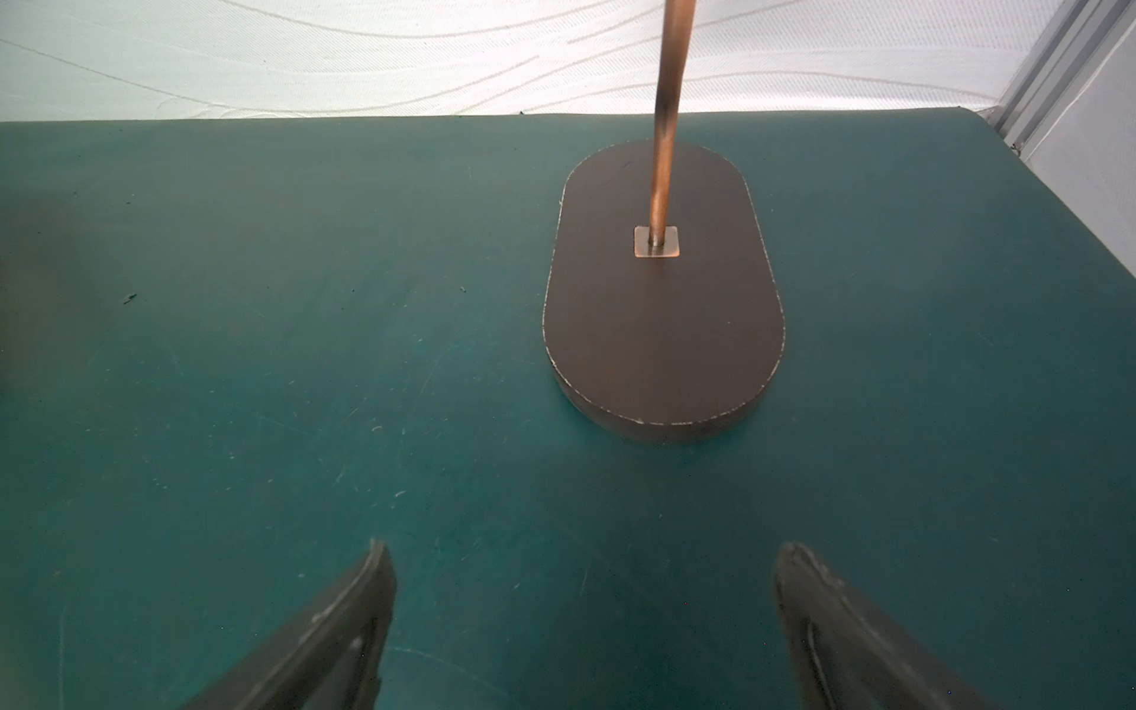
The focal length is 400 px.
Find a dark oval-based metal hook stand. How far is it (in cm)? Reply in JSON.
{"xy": [663, 319], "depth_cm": 20.9}
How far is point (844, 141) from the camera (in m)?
0.341
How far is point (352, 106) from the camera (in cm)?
43.9
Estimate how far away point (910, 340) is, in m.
0.216
